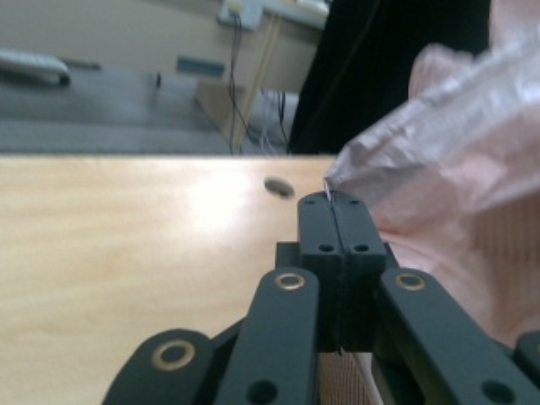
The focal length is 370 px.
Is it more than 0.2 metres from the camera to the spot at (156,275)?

yes

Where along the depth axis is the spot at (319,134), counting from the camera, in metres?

Its depth is about 1.589 metres.

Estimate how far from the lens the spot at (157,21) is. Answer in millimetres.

Roughly 1369 millimetres.

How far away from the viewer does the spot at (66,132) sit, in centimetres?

I'd estimate 153.4 centimetres.

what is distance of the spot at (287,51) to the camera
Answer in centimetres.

Maybe 168.1 centimetres.

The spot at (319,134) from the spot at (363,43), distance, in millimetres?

Just about 401 millimetres.

